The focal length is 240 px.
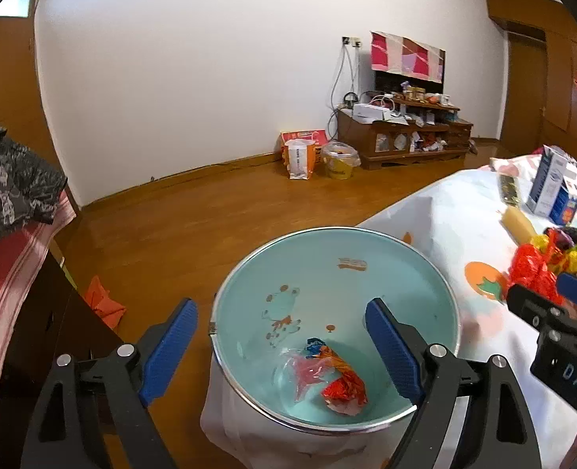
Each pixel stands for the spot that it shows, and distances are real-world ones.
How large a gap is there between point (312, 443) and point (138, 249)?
133.2 cm

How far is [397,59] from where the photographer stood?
5.050ft

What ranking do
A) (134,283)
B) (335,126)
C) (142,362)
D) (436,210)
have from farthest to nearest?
1. (335,126)
2. (134,283)
3. (436,210)
4. (142,362)

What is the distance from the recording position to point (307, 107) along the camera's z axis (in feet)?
5.94

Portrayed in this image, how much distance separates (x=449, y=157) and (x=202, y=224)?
2.38 meters

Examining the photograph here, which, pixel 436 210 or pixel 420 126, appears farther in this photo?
pixel 420 126

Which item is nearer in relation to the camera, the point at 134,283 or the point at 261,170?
the point at 134,283

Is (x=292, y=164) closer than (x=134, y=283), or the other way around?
(x=134, y=283)

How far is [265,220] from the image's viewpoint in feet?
4.50

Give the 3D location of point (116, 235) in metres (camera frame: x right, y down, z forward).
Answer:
(-1.134, 0.001, 1.327)

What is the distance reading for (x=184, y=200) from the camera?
1.60 meters

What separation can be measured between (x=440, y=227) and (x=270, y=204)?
1.28 metres

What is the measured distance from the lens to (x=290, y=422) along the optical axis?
0.12 meters

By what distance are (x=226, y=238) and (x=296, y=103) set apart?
1251 millimetres

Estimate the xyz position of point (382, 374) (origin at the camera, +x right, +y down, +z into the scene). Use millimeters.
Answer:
(141, 207, 300)

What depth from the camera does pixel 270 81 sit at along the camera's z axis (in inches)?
63.05

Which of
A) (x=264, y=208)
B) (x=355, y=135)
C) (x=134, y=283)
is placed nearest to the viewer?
(x=134, y=283)

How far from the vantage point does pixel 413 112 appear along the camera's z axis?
1.70 m

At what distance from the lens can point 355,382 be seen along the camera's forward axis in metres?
0.31

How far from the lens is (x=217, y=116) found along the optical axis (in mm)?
1646

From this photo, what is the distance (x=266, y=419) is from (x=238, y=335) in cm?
17.5

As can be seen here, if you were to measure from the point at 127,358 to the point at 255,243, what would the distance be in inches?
46.30

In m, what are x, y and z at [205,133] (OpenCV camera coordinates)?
(-0.640, -0.782, 1.699)
